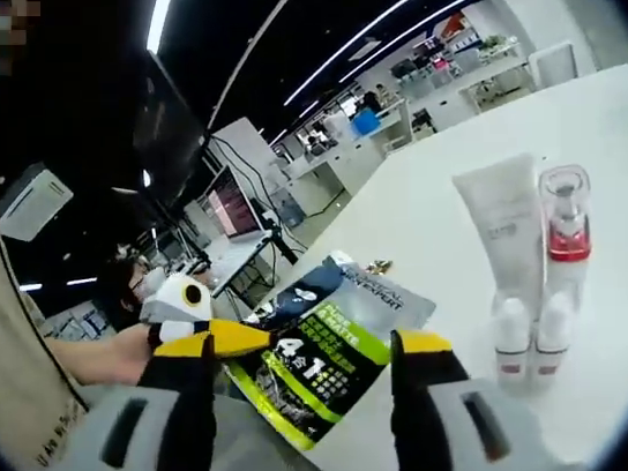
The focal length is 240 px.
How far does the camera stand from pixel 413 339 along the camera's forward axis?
92 millimetres

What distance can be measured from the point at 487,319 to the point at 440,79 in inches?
175.81

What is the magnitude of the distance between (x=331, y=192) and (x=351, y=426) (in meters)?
3.946

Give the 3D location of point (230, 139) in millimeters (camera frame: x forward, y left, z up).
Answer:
(4214, 1603, 1857)

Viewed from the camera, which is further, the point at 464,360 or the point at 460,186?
the point at 464,360

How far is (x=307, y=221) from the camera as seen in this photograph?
4079 mm

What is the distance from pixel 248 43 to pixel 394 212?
10.230 feet

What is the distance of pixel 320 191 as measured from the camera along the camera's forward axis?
3.985 m

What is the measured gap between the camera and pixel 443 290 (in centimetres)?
30.2

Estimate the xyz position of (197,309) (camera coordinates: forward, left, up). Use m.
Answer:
(0.241, 0.129, -0.085)

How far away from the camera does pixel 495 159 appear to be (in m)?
0.446

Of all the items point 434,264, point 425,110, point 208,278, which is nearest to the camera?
point 434,264

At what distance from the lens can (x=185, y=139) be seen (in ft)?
1.750

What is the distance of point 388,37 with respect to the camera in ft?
12.797

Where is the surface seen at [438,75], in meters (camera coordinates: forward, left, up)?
(3.087, -2.180, 2.705)

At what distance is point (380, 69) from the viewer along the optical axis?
4.418 meters

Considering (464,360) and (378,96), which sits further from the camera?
(378,96)

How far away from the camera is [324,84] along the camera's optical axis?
4.886 metres

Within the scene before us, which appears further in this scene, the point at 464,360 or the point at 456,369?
the point at 464,360

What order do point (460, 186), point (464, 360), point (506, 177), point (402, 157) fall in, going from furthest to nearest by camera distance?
point (402, 157), point (464, 360), point (460, 186), point (506, 177)

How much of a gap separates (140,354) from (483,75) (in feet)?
9.321

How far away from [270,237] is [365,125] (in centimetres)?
255.0

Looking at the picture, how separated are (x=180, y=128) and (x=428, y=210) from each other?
0.646m
